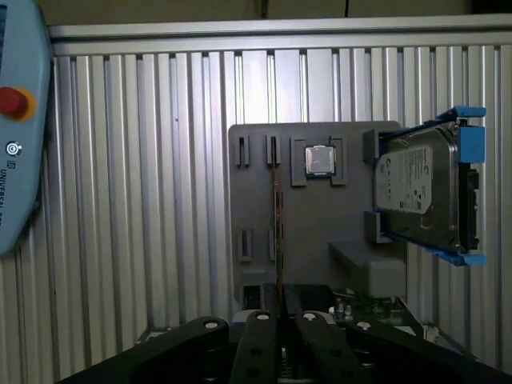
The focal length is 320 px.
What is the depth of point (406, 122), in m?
0.383
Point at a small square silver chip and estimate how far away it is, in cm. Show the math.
Position in the image: (318, 155)
Endpoints: (320, 146), (320, 175)
Size in pixels = 175 − 146 = 29 px
Real size ≈ 3.4 cm
Distance from the camera = focal length × real size / size in pixels = 320 × 3.4 / 29 = 37.5 cm
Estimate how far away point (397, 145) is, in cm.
31.4
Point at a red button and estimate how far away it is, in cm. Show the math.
Position in the image: (13, 100)
Endpoints: (14, 89), (14, 118)
Size in pixels = 118 − 89 = 29 px
Real size ≈ 3.1 cm
Distance from the camera = focal length × real size / size in pixels = 320 × 3.1 / 29 = 34.2 cm
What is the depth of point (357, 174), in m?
0.376
